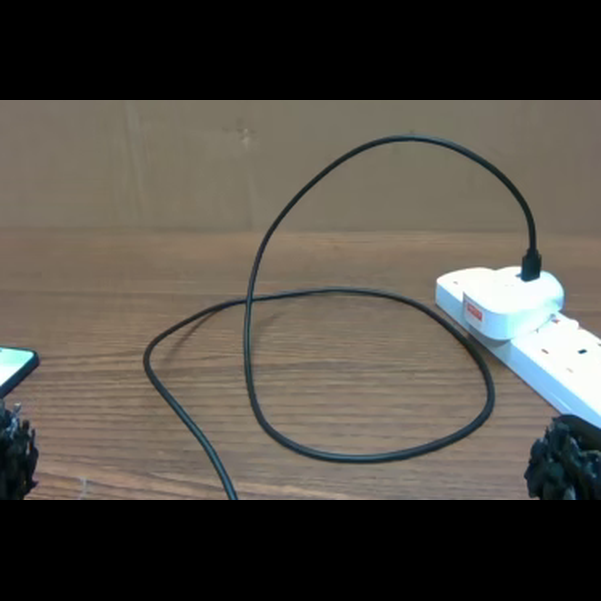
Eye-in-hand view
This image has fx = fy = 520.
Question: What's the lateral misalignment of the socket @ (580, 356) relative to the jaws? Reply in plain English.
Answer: Taken left-right from the claw, the socket @ (580, 356) is located 7.6 inches right.

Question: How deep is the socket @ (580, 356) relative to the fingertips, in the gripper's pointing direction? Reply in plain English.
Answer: Depth-wise, along the approach, the socket @ (580, 356) lies in front of the fingers by 8.7 inches.

